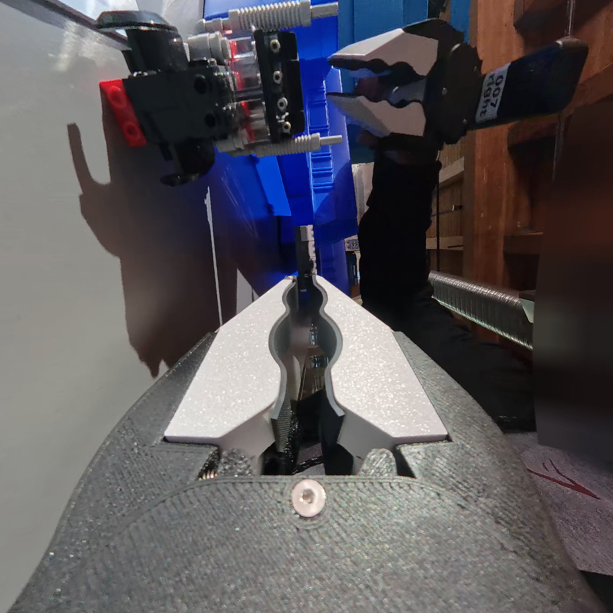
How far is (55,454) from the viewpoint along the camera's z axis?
5.8 cm

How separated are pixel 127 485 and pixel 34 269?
0.155 feet

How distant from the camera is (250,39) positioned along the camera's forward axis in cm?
9.2

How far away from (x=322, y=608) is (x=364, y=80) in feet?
1.23

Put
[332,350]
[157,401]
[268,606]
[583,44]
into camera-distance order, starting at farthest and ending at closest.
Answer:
[583,44], [332,350], [157,401], [268,606]

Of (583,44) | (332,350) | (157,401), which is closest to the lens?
(157,401)

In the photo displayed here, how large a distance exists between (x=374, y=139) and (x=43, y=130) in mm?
295

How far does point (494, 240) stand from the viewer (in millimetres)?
3576

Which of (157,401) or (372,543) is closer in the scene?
(372,543)

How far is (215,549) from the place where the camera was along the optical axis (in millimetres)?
44

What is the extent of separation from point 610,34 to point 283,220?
3.92 metres

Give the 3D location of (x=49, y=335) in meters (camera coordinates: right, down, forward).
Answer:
(-0.054, 0.006, 0.059)

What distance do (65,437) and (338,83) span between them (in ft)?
1.63

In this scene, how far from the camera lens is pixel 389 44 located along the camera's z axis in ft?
0.71

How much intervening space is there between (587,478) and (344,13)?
70.3cm

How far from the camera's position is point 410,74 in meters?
0.24

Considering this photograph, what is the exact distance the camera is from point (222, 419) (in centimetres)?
6.8

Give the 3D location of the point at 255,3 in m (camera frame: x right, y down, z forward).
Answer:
(-0.028, -0.168, 0.158)

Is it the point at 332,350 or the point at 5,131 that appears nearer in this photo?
the point at 5,131

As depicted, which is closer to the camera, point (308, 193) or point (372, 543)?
point (372, 543)

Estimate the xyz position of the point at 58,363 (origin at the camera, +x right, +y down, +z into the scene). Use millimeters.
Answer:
(-53, 12, 61)

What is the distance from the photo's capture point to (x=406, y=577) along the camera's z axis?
41 millimetres

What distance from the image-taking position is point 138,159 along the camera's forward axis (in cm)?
9.4
